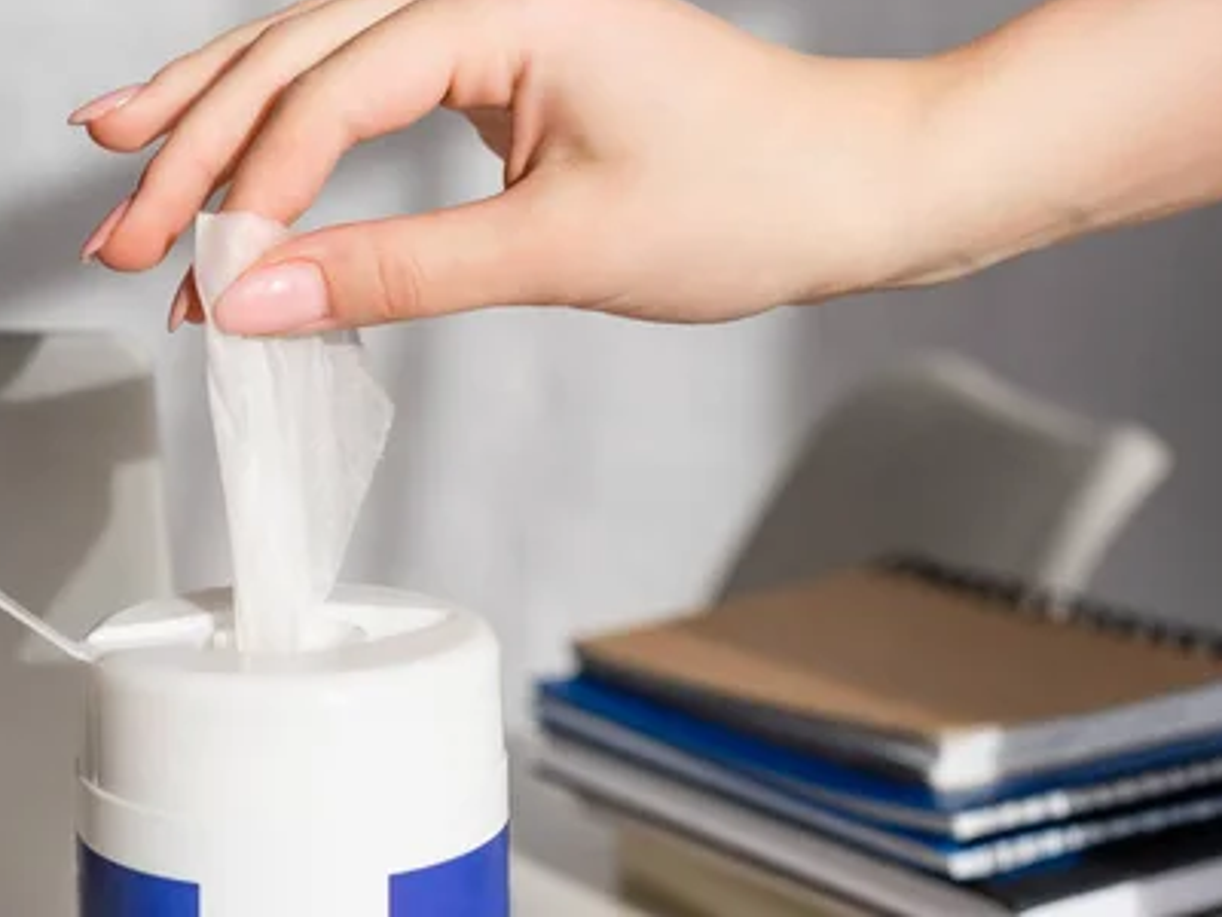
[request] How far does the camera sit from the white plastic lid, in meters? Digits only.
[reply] 0.604
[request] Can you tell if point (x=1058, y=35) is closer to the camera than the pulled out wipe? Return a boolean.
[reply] False
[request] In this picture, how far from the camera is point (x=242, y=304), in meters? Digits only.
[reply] 0.642
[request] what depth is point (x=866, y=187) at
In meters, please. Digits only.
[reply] 0.758
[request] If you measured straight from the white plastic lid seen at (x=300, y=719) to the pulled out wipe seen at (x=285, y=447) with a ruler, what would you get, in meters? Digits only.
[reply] 0.072
